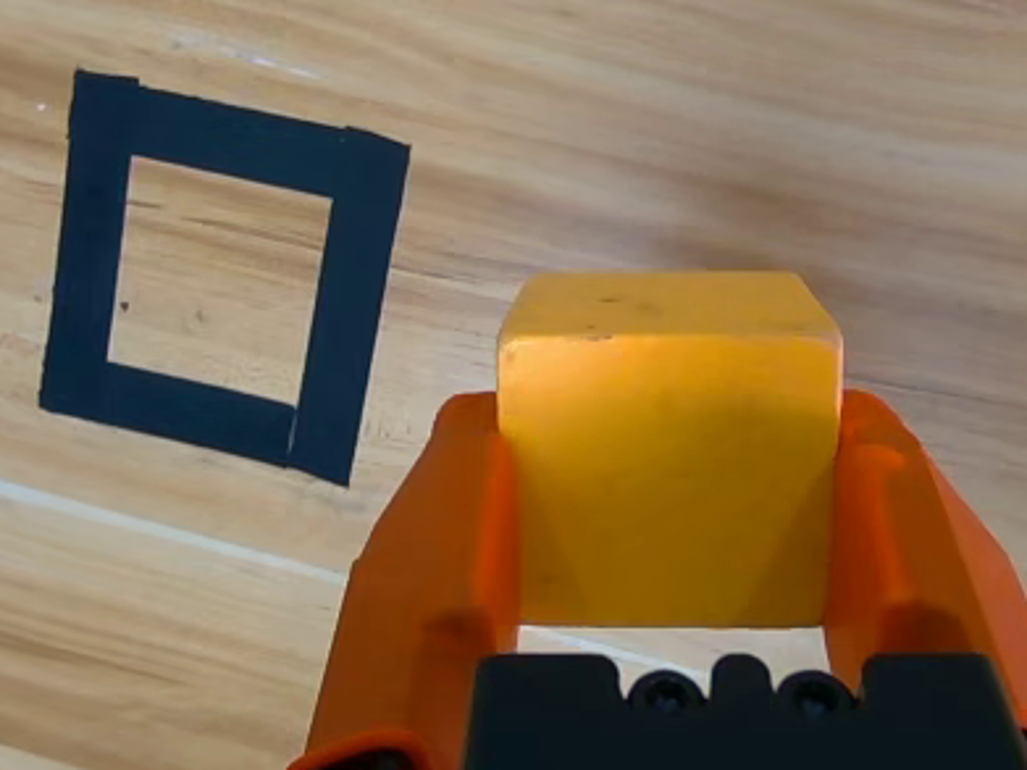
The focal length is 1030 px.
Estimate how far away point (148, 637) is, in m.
0.325
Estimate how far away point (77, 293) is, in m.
0.307
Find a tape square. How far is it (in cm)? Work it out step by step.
Position in the image: (221, 271)
Opposite edges: (177, 440), (250, 109)
Size in pixels = sqrt((250 - 177)^2 + (440 - 109)^2) = 339 px
True size ≈ 10.1 cm
Distance from the camera = focal length * true size / size in pixels = 1030 * 10.1 / 339 = 30.7 cm
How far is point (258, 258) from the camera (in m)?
0.297
